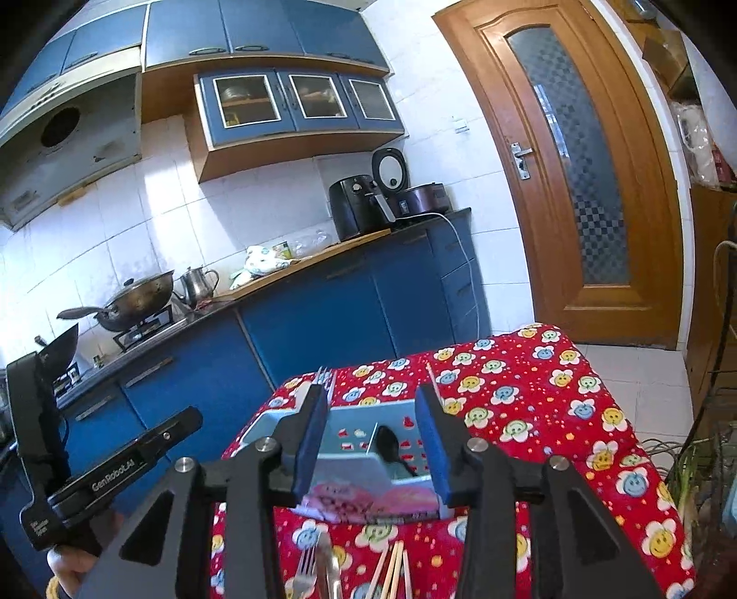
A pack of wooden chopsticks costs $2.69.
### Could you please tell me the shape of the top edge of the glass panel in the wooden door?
Curved, like an arch

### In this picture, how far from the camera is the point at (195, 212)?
994 mm

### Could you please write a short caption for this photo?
A robotic gripper faces a table of cutlery in a tiled kitchen.

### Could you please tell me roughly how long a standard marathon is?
About 42.2 kilometres

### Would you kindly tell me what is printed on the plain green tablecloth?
The tablecloth is actually red, and it is printed with smiling flowers.

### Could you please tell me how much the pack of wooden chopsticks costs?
The pack of wooden chopsticks costs $2.69.

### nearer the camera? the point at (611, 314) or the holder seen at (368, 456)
the holder seen at (368, 456)

